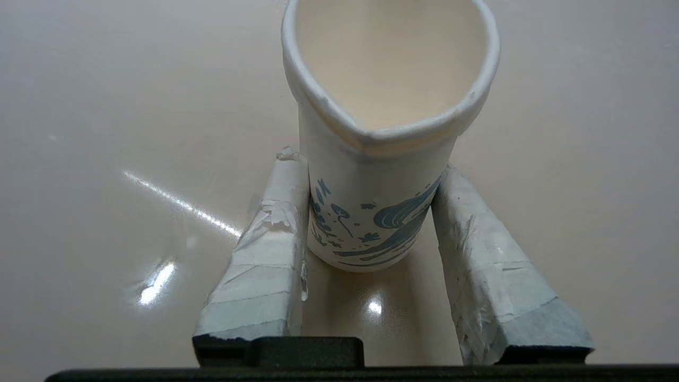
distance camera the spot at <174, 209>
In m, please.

0.163 m.

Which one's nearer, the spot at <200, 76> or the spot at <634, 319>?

The spot at <634, 319>.

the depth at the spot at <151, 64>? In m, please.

0.216 m.

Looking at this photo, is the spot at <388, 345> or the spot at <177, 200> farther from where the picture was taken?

The spot at <177, 200>.

